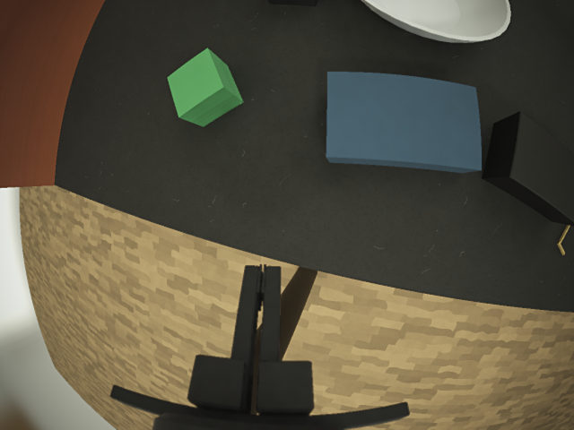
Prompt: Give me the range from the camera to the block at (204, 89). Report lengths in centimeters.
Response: ~13.7 cm

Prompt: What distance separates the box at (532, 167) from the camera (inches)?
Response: ~3.5 in

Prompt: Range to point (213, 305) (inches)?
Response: ~48.9 in

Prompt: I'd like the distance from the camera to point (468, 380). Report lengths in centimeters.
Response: ~92.0 cm

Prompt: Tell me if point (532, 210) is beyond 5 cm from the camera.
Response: yes

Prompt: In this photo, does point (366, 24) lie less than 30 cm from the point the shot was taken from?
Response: yes

